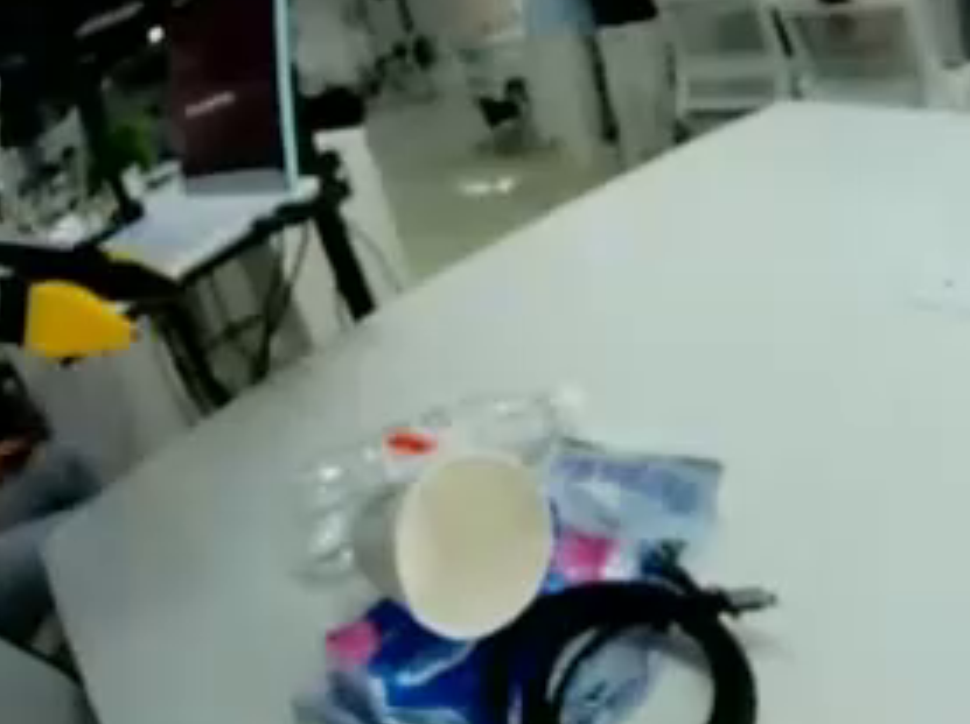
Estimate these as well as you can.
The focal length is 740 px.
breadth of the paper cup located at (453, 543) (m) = 0.072
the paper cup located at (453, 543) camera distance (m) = 0.278
